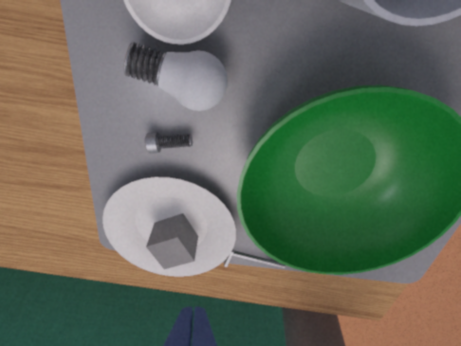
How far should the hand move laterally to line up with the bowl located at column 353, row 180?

13.8 cm to the right.

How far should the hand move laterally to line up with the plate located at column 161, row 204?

5.1 cm to the left.

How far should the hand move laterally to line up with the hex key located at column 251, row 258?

4.8 cm to the right.

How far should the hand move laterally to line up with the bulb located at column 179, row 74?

1.8 cm to the left.

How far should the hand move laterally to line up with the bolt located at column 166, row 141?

3.7 cm to the left.

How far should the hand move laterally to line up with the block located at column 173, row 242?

3.6 cm to the left.

